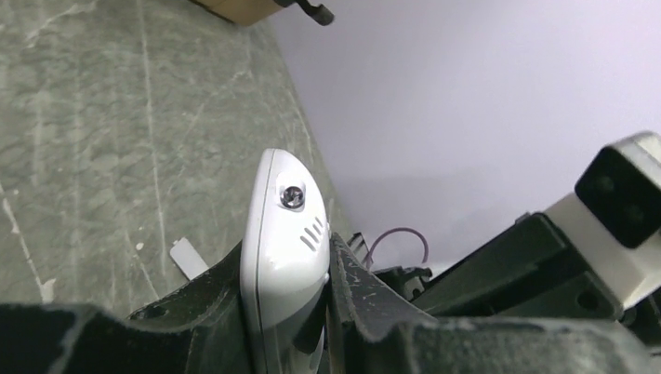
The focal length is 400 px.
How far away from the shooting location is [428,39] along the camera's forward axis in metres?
0.734

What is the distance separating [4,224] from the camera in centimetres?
23.0

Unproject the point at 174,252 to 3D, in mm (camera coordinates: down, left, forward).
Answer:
(58, 138, 347)

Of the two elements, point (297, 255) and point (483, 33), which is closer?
point (297, 255)

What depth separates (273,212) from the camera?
0.098m

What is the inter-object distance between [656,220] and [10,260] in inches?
13.24

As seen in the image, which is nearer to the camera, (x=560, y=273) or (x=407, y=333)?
(x=407, y=333)

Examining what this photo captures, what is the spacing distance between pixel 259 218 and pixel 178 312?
1.16 inches

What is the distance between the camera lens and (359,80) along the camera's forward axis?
2.570 feet

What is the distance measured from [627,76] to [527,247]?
24.48 inches

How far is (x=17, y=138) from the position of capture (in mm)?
255

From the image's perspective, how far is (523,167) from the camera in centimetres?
71.9

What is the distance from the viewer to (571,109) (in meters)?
0.682

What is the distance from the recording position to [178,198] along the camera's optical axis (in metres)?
0.377

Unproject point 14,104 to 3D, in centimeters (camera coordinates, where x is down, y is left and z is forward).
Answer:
(-5.6, 21.5, 26.1)

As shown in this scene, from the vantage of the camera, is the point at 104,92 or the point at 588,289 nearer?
the point at 588,289

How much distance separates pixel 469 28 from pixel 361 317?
0.742 meters
